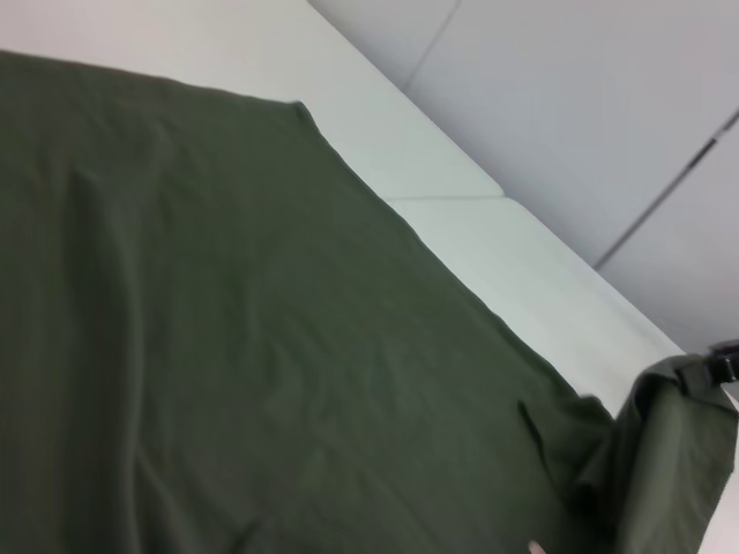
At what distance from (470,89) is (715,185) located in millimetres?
355

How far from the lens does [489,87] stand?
39.70 inches

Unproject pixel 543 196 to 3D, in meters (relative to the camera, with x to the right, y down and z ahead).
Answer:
(0.253, -0.119, 0.984)

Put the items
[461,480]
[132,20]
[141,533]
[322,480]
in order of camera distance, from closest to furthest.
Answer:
[141,533] → [322,480] → [461,480] → [132,20]

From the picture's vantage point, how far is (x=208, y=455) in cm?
34.5

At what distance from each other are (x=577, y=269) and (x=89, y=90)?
1.981 ft

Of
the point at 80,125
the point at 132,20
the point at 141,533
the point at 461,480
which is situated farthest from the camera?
the point at 132,20

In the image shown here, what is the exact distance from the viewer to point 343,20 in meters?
1.127

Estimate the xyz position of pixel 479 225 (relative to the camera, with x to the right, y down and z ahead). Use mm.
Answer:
(136, -65, 810)

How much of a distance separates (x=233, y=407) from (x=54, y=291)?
4.41 inches

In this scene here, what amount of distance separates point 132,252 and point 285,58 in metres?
0.519

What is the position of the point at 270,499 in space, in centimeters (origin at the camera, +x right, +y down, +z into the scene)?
(-4.4, 10.6, 34.4)

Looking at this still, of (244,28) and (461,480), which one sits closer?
(461,480)

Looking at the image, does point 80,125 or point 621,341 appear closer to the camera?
point 80,125

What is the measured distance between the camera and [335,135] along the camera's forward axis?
2.522ft

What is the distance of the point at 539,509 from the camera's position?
459 mm

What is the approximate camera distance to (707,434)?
19.42 inches

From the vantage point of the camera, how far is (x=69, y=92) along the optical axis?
51.8cm

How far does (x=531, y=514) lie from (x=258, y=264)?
0.245 metres

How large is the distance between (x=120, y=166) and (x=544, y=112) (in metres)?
0.655

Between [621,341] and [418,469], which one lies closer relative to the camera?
[418,469]

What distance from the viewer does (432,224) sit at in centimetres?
73.5

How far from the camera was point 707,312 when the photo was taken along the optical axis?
0.886 m
